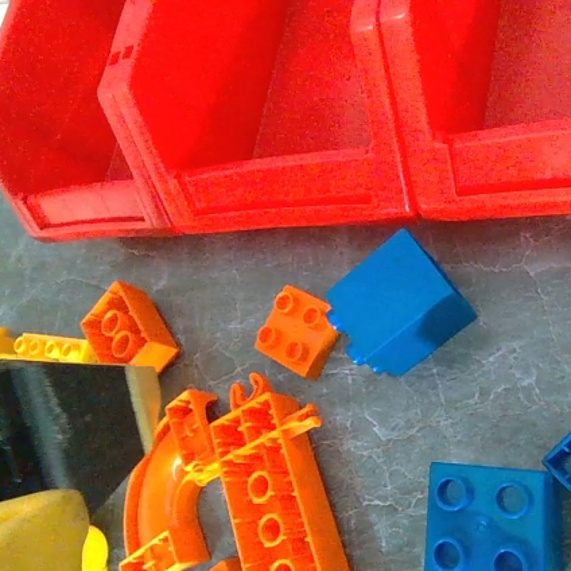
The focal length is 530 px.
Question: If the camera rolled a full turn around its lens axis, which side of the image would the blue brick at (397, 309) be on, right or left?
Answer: Right.

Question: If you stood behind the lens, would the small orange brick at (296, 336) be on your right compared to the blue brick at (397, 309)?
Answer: No.

